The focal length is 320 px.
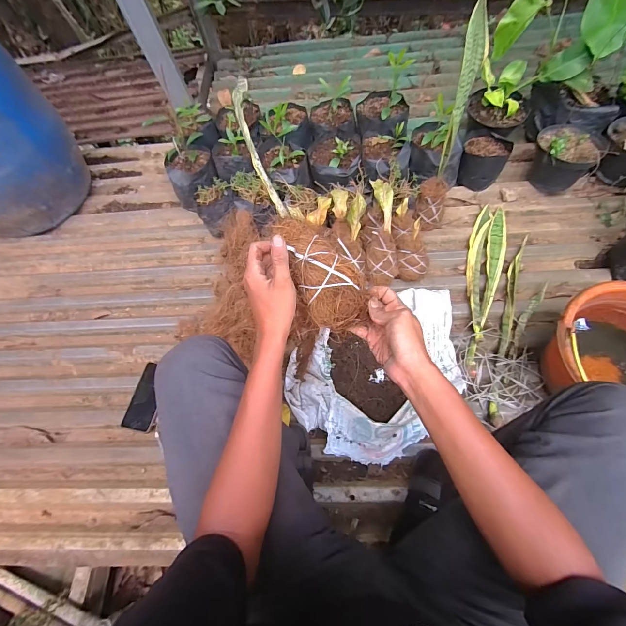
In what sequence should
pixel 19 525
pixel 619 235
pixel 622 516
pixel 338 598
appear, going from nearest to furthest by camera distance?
pixel 622 516, pixel 338 598, pixel 19 525, pixel 619 235

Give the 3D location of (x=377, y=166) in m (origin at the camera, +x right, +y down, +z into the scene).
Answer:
(0.185, -0.416, 0.888)

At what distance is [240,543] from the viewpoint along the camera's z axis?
0.369 meters

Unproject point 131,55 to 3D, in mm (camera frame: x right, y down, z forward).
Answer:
(-813, -1162, 1437)

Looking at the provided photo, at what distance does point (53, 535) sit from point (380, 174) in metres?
1.150

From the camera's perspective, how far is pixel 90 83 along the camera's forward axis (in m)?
1.430

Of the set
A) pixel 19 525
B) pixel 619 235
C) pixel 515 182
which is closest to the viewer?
pixel 19 525

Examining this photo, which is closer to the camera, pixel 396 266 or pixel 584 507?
pixel 584 507

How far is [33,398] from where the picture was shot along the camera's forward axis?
34.37 inches

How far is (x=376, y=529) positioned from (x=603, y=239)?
956mm

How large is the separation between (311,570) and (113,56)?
79.98 inches

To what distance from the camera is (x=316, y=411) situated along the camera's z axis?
74.7 cm

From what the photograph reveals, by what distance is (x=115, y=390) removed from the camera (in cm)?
86.5

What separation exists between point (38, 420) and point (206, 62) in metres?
1.511

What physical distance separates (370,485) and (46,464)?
0.764m

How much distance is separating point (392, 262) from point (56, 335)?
950 millimetres

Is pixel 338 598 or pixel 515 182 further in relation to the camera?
pixel 515 182

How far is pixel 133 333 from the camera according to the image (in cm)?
91.6

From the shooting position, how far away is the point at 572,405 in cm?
36.0

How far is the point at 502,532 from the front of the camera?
326mm

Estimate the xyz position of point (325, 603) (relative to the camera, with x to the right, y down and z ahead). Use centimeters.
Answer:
(1.6, 35.3, 40.7)

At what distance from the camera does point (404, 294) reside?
0.817 meters

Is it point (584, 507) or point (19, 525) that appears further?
point (19, 525)
